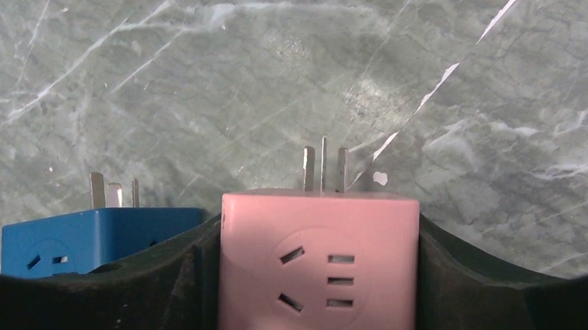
From the camera's view, which way, left or right, would the gripper need to slide to meet the blue cube adapter at (69, 243)?
Options: left | right
=> left
A bar sliding in from the left side of the image would reach which one last, the pink cube adapter at (319, 245) or the blue cube adapter at (69, 243)?
Options: the pink cube adapter | the blue cube adapter
=> the pink cube adapter
